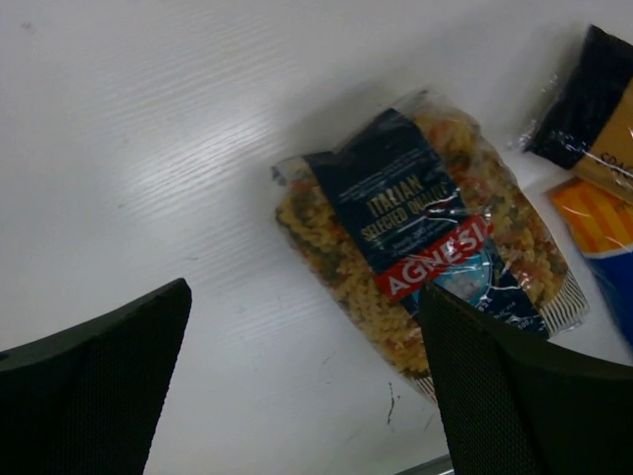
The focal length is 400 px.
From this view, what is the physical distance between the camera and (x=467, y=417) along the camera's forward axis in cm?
9.7

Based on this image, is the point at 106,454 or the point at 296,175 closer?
the point at 106,454

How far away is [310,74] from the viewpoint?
250 mm

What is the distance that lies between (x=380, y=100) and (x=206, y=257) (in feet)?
0.519

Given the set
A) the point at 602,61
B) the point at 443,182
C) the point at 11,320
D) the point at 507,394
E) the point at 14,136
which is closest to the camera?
the point at 507,394

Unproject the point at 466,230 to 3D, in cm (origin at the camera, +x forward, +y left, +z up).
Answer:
(21.2, -8.1, 0.4)

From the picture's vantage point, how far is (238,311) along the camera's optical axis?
288mm

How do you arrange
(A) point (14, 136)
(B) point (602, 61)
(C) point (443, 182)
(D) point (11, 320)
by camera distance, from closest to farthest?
(C) point (443, 182)
(B) point (602, 61)
(A) point (14, 136)
(D) point (11, 320)

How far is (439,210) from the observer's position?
20.6 cm

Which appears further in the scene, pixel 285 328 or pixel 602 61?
pixel 285 328

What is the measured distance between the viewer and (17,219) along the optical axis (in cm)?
26.3

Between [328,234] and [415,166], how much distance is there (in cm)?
5.8

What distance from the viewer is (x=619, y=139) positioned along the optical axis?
229 mm

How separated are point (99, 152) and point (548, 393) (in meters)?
0.274

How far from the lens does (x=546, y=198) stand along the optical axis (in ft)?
0.911

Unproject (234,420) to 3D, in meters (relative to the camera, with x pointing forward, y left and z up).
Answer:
(0.312, 0.065, -0.146)

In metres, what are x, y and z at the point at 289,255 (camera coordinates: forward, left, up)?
(0.279, 0.019, -0.012)

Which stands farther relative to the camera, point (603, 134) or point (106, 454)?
point (603, 134)

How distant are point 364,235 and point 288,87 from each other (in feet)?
0.367

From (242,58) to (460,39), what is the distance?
13.8 centimetres

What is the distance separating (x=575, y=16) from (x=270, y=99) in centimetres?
20.1

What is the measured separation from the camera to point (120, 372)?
97 mm

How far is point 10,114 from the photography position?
0.809ft
